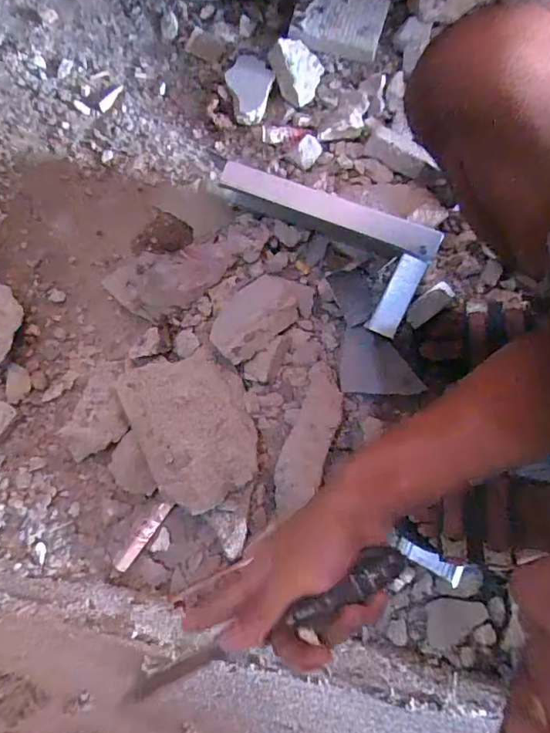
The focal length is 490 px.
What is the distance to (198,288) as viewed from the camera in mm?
653

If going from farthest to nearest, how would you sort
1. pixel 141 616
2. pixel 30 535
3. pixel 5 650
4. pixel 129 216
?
1. pixel 129 216
2. pixel 30 535
3. pixel 141 616
4. pixel 5 650

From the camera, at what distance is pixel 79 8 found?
29.11 inches

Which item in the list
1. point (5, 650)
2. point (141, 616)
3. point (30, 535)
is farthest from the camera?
point (30, 535)

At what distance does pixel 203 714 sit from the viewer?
1.329 ft

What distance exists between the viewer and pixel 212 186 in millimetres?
702

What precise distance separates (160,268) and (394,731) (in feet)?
1.800

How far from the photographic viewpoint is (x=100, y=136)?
73.8 centimetres

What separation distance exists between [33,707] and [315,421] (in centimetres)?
37.2

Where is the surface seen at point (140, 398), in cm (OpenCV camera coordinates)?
(-17.1, 3.9, 60.9)

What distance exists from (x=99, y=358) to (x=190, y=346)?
138 millimetres

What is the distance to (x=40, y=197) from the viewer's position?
724mm

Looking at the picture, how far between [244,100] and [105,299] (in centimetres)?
36.3

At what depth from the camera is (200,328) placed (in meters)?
0.666

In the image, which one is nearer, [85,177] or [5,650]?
[5,650]

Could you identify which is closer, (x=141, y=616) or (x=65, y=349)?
(x=141, y=616)

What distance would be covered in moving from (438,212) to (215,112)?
364 millimetres

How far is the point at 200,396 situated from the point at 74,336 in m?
0.224

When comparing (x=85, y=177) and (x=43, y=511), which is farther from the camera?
(x=85, y=177)

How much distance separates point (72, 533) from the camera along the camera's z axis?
2.139 ft

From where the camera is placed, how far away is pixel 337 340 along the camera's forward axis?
67.1 centimetres

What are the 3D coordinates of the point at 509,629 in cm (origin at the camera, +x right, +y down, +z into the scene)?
(26.8, 29.9, 60.3)

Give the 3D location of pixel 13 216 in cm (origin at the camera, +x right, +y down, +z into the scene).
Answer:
(-40.5, -23.3, 71.5)
